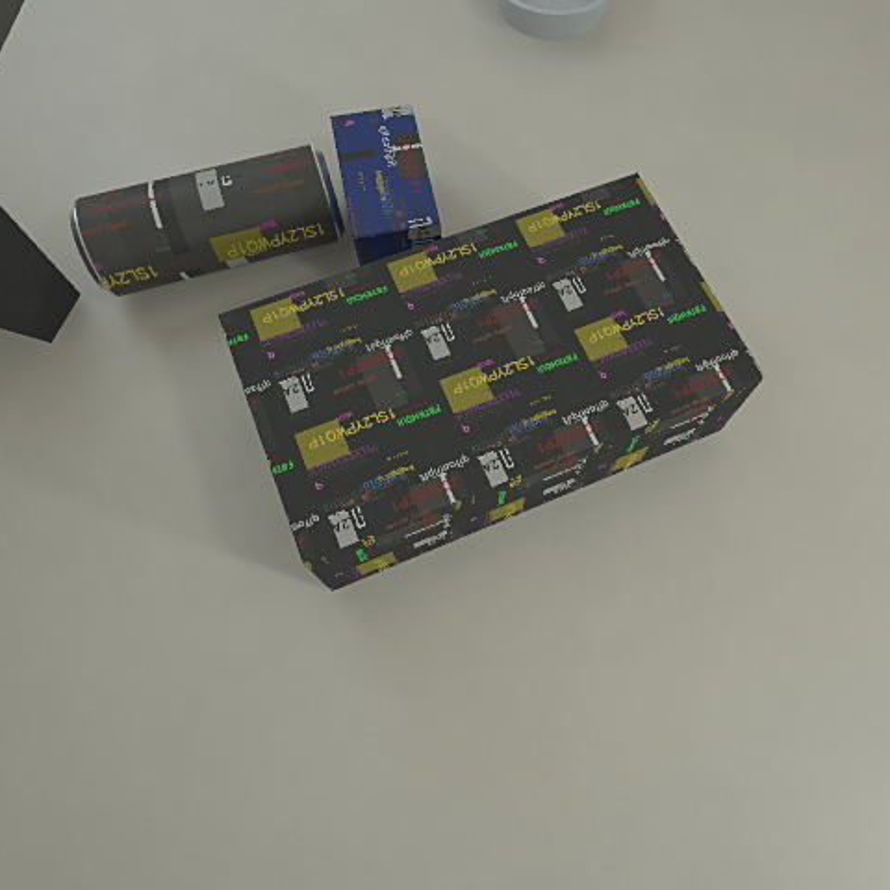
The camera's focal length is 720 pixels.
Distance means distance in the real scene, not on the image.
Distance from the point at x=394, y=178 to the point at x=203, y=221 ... 10 centimeters
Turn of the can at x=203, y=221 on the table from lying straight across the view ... 17°
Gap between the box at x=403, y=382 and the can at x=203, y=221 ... 6 centimeters
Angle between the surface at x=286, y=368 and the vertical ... 90°
